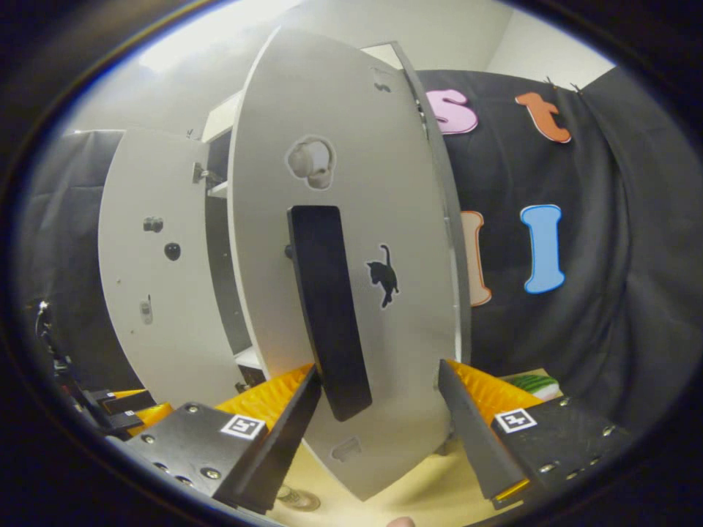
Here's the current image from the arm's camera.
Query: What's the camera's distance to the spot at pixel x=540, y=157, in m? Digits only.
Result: 0.454
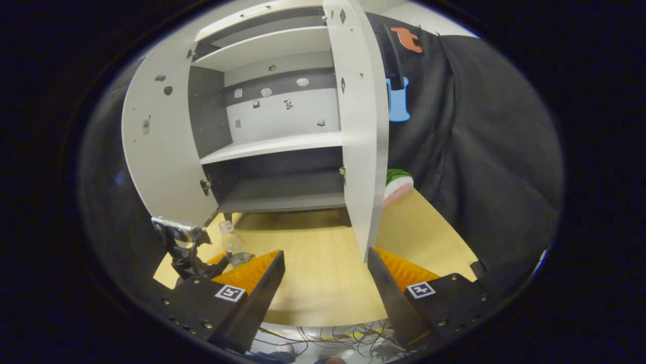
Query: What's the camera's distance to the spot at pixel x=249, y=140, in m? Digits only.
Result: 0.651
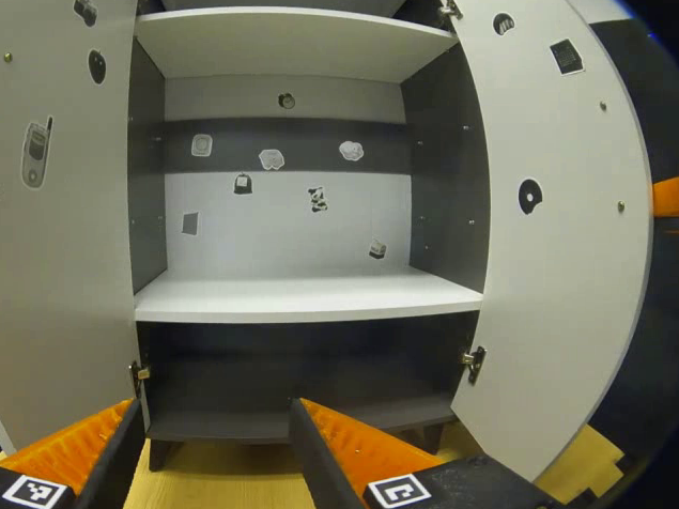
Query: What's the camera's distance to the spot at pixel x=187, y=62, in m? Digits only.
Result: 0.475
